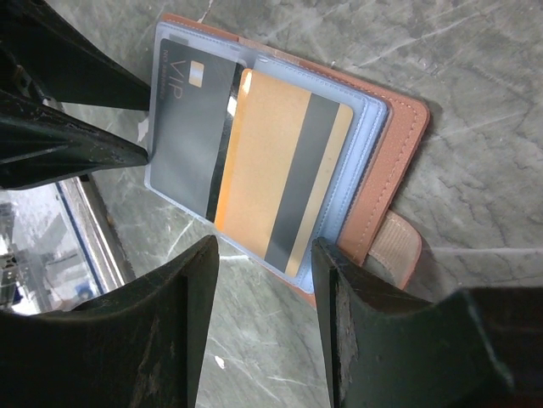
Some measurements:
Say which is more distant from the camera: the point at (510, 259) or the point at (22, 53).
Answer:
the point at (22, 53)
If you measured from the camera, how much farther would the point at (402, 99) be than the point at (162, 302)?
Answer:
roughly 0.04 meters
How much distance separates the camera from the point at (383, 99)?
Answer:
roughly 0.12 meters
